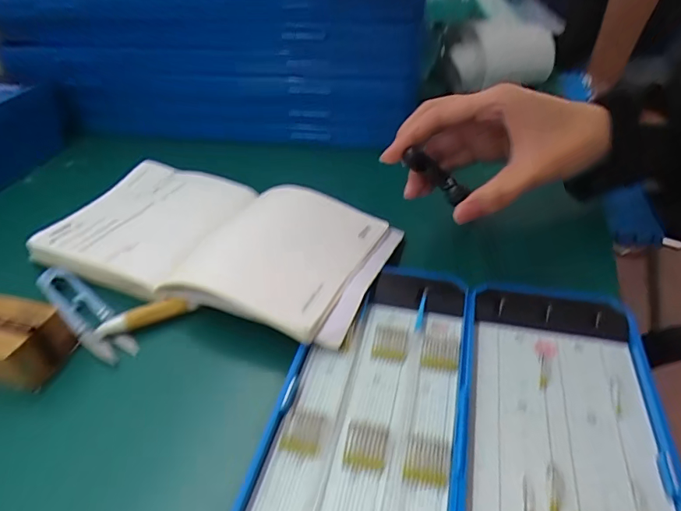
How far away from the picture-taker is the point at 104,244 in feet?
1.049

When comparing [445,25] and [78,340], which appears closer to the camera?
[78,340]

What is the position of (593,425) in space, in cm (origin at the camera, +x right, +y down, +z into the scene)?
(11.9, 8.0, 21.0)

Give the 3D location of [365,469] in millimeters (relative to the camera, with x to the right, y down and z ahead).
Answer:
(11, 96, 200)

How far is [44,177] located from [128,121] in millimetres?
111

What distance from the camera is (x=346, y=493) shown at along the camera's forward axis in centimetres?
19.3

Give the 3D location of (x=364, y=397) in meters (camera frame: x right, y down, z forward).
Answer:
(0.012, 0.073, 0.228)

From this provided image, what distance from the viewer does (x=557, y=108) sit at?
278 millimetres

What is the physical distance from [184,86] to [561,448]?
0.460 meters

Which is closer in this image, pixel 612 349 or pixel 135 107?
pixel 612 349

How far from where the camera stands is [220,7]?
419 millimetres

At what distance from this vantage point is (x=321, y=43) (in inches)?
16.20

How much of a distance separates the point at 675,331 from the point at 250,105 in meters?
0.479

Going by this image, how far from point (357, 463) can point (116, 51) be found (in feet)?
1.565

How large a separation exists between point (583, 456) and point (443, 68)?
475 millimetres

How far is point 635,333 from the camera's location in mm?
246

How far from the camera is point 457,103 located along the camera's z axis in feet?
0.945

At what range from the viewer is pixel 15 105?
0.426 m

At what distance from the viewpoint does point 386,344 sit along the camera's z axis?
0.251 meters

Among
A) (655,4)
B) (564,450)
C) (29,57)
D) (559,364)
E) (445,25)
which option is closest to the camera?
(564,450)

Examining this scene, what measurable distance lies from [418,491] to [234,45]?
0.409 meters

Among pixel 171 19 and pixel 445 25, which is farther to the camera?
pixel 445 25

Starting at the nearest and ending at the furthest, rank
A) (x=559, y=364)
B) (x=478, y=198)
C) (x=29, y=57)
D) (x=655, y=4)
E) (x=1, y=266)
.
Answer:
(x=559, y=364) → (x=478, y=198) → (x=1, y=266) → (x=29, y=57) → (x=655, y=4)
